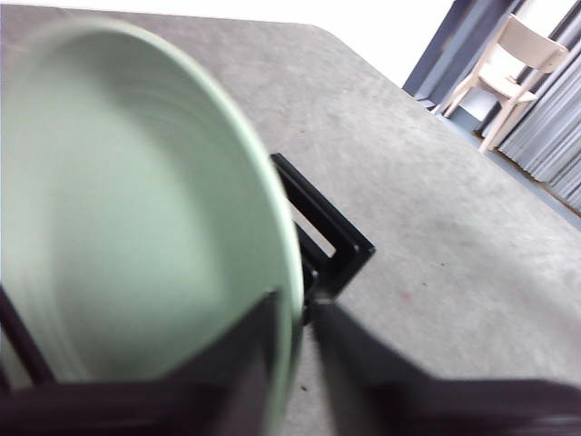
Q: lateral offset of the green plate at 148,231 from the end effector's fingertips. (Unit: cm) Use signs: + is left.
+5.6
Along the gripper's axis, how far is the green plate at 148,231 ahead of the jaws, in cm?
2.8
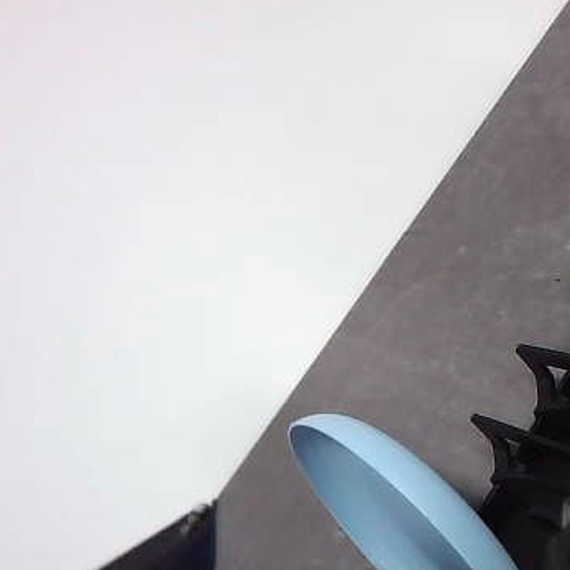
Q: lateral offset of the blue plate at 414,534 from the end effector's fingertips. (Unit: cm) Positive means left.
-1.8
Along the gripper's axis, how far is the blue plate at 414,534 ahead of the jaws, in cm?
31.9
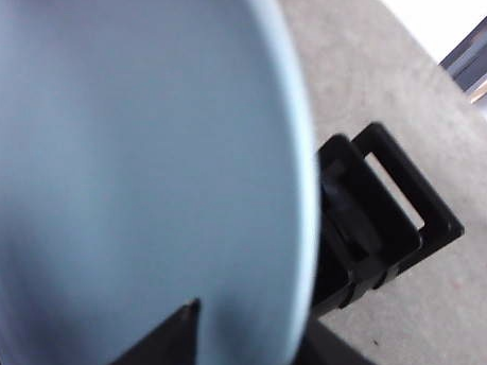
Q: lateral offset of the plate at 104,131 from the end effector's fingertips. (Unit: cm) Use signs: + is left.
+4.8
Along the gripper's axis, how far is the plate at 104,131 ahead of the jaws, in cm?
5.4
